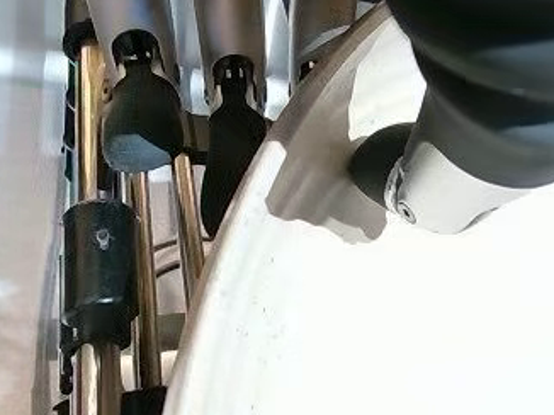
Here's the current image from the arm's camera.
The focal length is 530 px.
Input: Let me know the depth of point (510,390). Report lengths in cm. Use a full sentence.
Output: Point (510,390) has a depth from the camera of 16.8cm.
Input: What is the distance between the camera and point (107,322) in cm? Use a full sentence.
Output: From the viewpoint of this photo, point (107,322) is 10.3cm away.
Input: Of point (434,21) and point (315,111), is the latter farther from the camera? Write 1 for yes and 0 for no.
Output: 1
Input: Which lies at a shorter distance from the camera: point (505,46) or point (405,90)? Use a full sentence.
Output: Between point (505,46) and point (405,90), the one that comes first in depth is point (505,46).
Input: From the camera, how far is point (323,380) in cm? Use a full sentence.
Output: Point (323,380) has a depth from the camera of 12.5cm.
